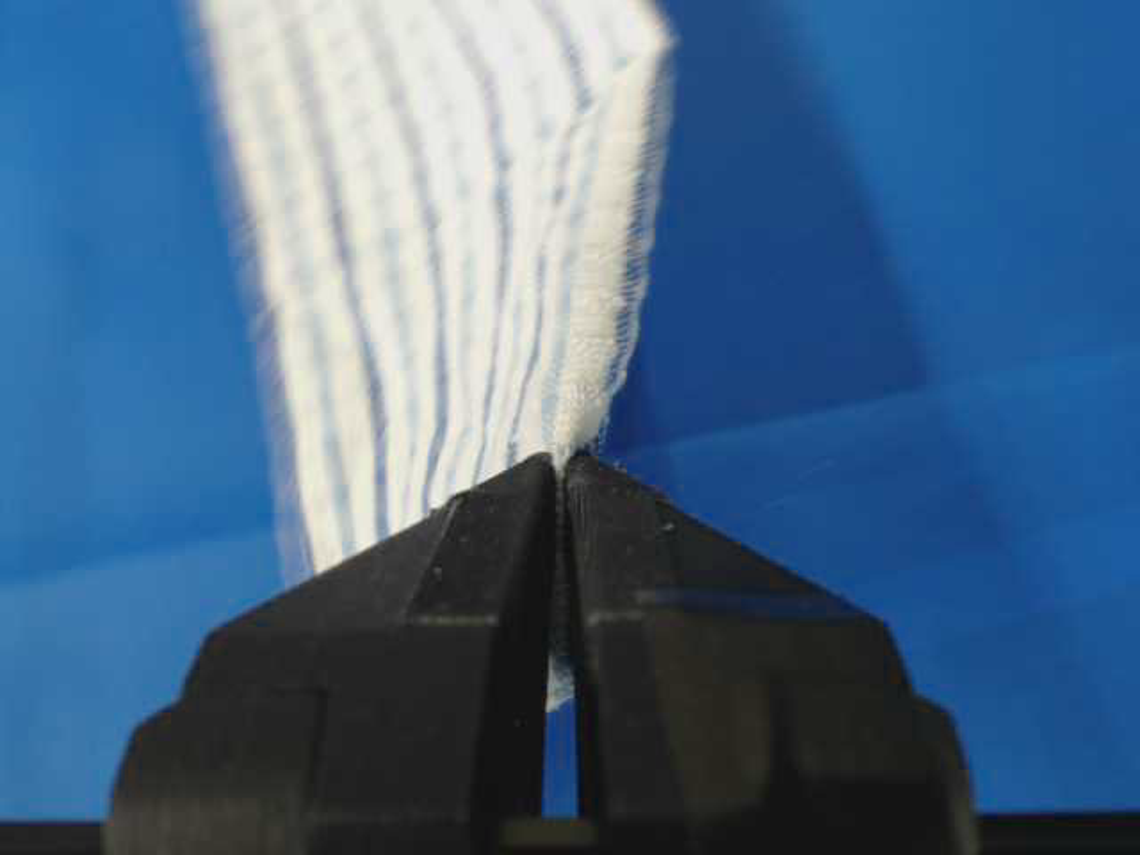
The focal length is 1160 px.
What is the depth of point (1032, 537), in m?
0.264
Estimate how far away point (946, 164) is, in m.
0.296
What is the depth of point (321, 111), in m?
0.319
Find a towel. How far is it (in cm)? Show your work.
Pixel: (447, 250)
Opposite edges: (259, 285), (655, 213)
Span in the image = sqrt((655 - 259)**2 + (285 - 213)**2) = 402 px
Physical span ~ 10.7 cm
Distance from the camera = focal length * physical span / span in the image = 1160 * 10.7 / 402 = 30.9 cm
